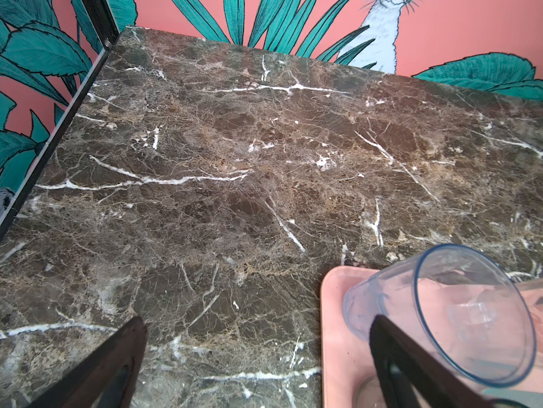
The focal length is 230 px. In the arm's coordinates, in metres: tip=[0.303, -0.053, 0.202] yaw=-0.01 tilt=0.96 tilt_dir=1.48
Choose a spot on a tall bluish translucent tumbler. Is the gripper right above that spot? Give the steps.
Tall bluish translucent tumbler: pixel (473, 309)
Where the gripper would land: (233, 329)
Gap right in the image ≈ 0.189 m
Gap up in the image ≈ 0.012 m
Image right, in the arm's axes = (cos(yaw), sin(yaw)) = (cos(-0.01), sin(-0.01)) = (1.000, -0.010)
Image up, in the arm's axes = (-sin(yaw), cos(yaw)) = (0.010, 1.000)
Move = gap right × image right + gap up × image up = 0.189 × (1.000, -0.010) + 0.012 × (0.010, 1.000) = (0.189, 0.010) m
New position = tip + move = (0.303, -0.053) + (0.189, 0.010) = (0.492, -0.043) m
Length of the move = √(0.189² + 0.010²) = 0.189 m
Lined up (within 0.02 m)? 0.189 ≥ 0.02, so no
